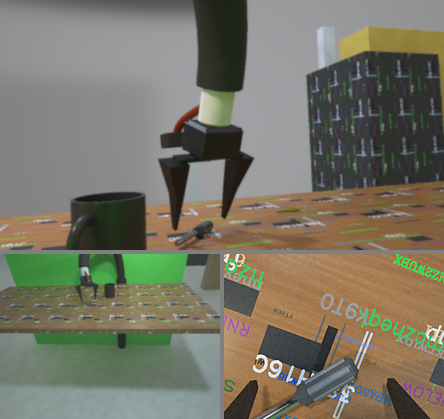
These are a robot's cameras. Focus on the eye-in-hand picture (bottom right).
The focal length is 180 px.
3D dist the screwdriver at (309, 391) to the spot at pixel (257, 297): 7.4 centimetres.
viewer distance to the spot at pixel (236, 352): 12.8 centimetres.
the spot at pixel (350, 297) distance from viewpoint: 12.8 centimetres.
